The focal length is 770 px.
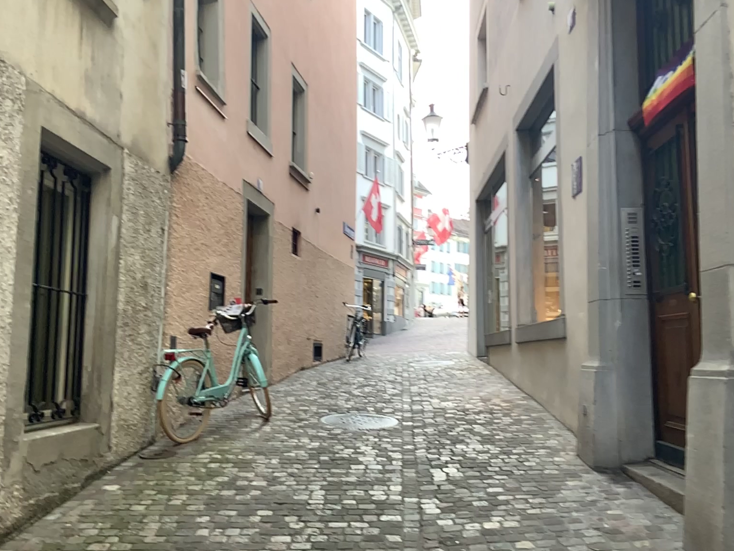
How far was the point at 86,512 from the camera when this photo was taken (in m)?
4.29

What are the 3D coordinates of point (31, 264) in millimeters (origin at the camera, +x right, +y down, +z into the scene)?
(-1816, -60, 4206)

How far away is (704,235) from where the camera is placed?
3480 millimetres

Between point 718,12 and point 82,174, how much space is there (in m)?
3.73

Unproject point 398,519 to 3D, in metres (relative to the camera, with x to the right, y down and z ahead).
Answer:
(0.17, 1.31, 4.11)

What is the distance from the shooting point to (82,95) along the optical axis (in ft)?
15.5

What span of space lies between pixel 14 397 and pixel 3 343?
0.30m

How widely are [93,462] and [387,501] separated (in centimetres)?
194

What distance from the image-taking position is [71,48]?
15.0ft

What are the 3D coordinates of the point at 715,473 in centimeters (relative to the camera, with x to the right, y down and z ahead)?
(145, 82, 316)

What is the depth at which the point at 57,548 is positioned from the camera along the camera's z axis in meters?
3.73

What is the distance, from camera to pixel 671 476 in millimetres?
4497

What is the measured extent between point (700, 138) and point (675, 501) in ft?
6.52

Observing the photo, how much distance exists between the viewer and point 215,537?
388cm

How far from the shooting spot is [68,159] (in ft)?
15.3

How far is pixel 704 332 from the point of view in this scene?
11.4ft

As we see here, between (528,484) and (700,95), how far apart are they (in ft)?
8.09
